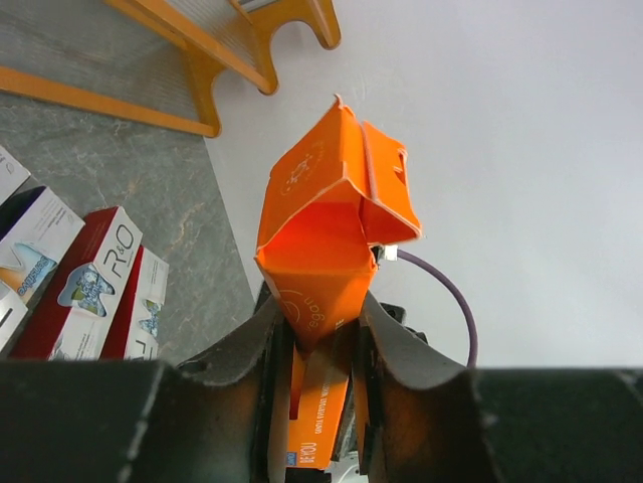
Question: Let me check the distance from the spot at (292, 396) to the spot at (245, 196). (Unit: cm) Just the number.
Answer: 71.2

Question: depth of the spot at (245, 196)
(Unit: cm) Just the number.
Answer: 80.1

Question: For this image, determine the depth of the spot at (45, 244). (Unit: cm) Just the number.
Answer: 32.8

